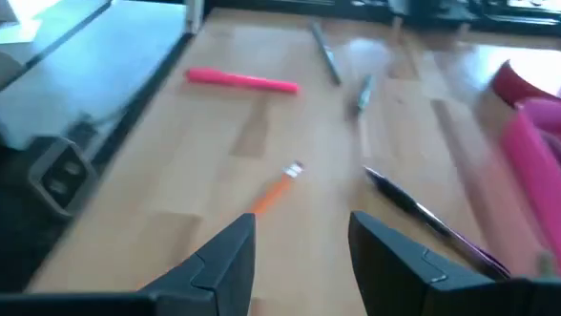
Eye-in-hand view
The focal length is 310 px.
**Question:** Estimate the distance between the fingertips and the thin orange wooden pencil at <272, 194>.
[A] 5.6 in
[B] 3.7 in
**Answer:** [A] 5.6 in

